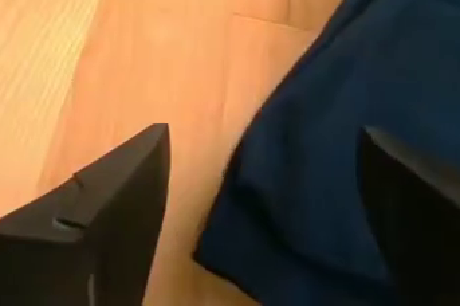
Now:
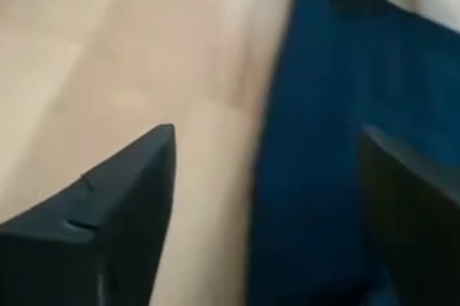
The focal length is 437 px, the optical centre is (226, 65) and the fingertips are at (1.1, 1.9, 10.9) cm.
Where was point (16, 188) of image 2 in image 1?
[63, 152]
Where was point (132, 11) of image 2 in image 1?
out of view
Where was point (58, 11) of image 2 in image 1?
out of view
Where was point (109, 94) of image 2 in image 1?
[143, 30]
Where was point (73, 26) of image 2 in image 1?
out of view
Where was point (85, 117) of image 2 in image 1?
[121, 61]
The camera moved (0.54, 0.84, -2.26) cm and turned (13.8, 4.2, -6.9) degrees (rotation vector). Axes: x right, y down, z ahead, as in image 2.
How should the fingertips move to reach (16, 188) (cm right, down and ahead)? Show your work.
Same point in image 1: (63, 152)
Lens distortion: small
Without the rotation = (63, 152) rotated by (-13.8, -4.2, 6.9) degrees = (-6, 249)
Shift in y = 249 − 188 = 61 px
Pixels from centre = 249 − 65 = 184 px
Depth = (focal length × move down − pixels from centre × move ahead) ÷ shift = (437 × 0.84 − 184 × (-2.26)) ÷ 61 = (367.08 − (-415.84)) ÷ 61 = 782.92 ÷ 61 = 12.8 cm
Right of the camera = (x − centre x) × depth ÷ focal length = (16 − 226) × 12.8 ÷ 437 = -6.2 cm
Down from the camera = (y − centre y) × depth ÷ focal length = (188 − 65) × 12.8 ÷ 437 = 3.6 cm
Offset = (right, down, depth) − fingertips = (-6.2, 3.6, 12.8) − (1.1, 1.9, 10.9) = (-7.3, 1.7, 1.9) cm
Is that point where the fingertips would close? no
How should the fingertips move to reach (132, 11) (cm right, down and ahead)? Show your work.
Same point in image 1: out of view, so can't triangulate
Depth by eye ≈ 20.4 cm
Right of the camera = (x − centre x) × depth ÷ focal length = (132 − 226) × 20.4 ÷ 437 = -4.4 cm
Down from the camera = (y − centre y) × depth ÷ focal length = (11 − 65) × 20.4 ÷ 437 = -2.5 cm
Offset = (right, down, depth) − fingertips = (-4.4, -2.5, 20.4) − (1.1, 1.9, 10.9) = (-5.5, -4.4, 9.5) cm
Is that point where the fingertips would close? no
